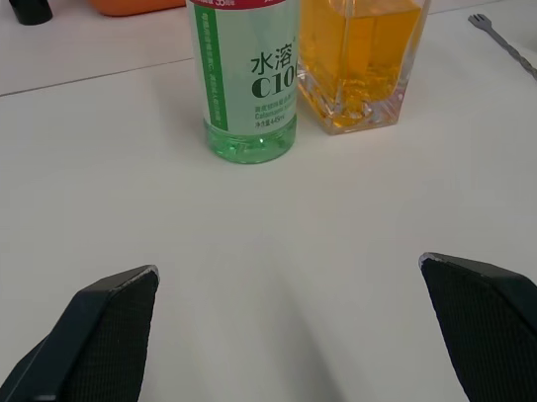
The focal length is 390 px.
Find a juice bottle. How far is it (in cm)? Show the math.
Position in the image: (245, 79)
Edges: (202, 81), (296, 81)
Size in pixels = 296 − 202 = 94 px
True size ≈ 5.3 cm
Distance = focal length × true size ÷ size in pixels = 390 × 5.3 ÷ 94 = 22.0 cm
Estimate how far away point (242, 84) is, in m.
0.210
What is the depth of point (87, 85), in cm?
33.2
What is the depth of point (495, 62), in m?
0.324
